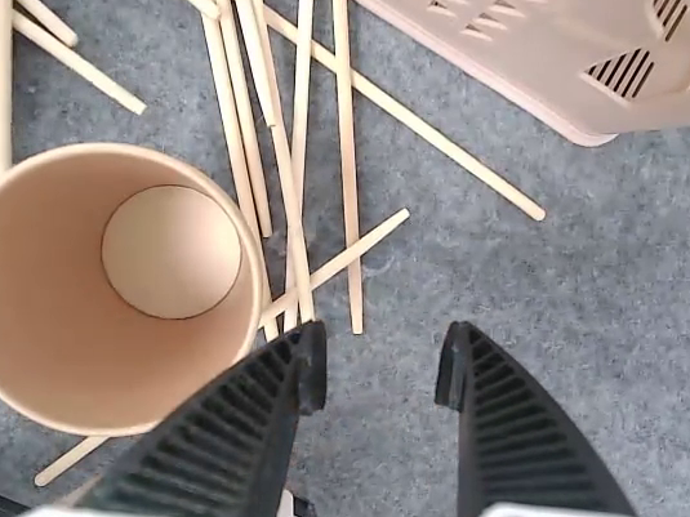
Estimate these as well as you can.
1. is point (279,136) closer than 56 cm to the camera
Reply YES or NO.
YES
2. I want the one farther from the camera, the upright cup seen at (27,311) or point (50,78).
Point (50,78), I'd say.
3. For the log: distance between the dozen wooden chopsticks seen at (343,129) and the upright cup seen at (27,311)? (Unit: centimetres)
Just about 12.9 cm.
4. Which is closer to where the photo was taken from, point (112,478) or the dozen wooden chopsticks seen at (343,129)?
Point (112,478), by the look of it.
5. Tell me how far into the scene point (565,120) sits, measured from the camera. (Unit: centimetres)
Around 24.4 cm.
6. Taking depth into account, what's the distance between point (646,90) and point (50,78)? (Unit: centimetres)
The distance is about 23.1 cm.
